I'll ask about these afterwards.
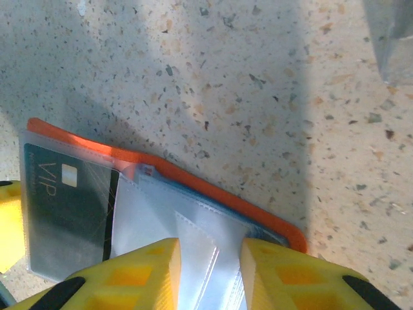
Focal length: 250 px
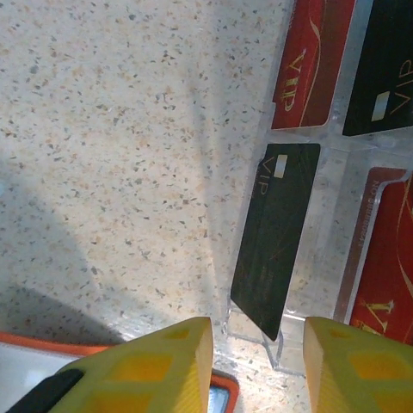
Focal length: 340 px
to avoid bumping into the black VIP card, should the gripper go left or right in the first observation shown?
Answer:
Right.
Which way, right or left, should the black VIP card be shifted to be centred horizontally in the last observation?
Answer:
Left.
